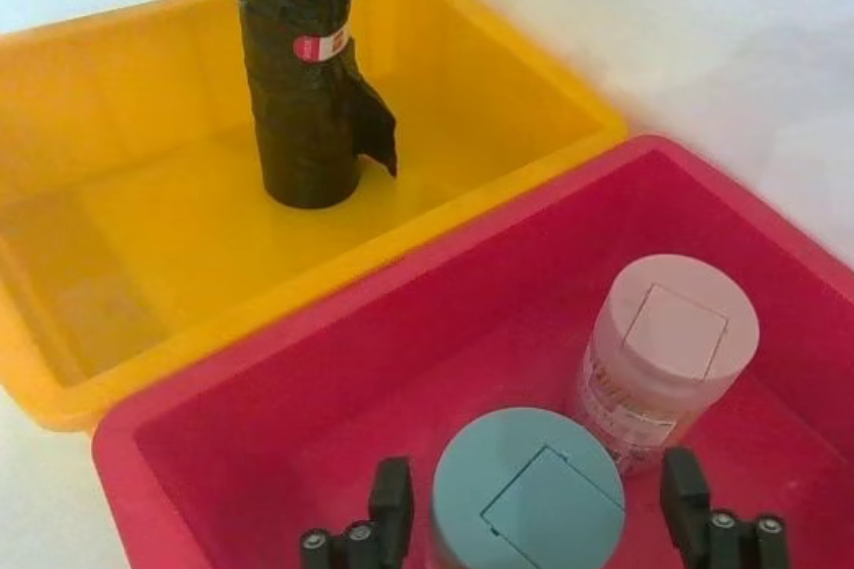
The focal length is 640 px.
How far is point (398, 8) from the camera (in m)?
0.33
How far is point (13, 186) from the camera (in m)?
0.27
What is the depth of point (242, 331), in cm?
18.8
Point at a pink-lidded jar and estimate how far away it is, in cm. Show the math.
Position in the image: (677, 325)
Edges: (603, 306), (708, 406)
Size in pixels = √((708 - 603)² + (406 - 306)²) = 145 px
Actual size ≈ 4.7 cm
Distance from the camera = focal length · actual size / size in pixels = 640 · 4.7 / 145 = 20.7 cm
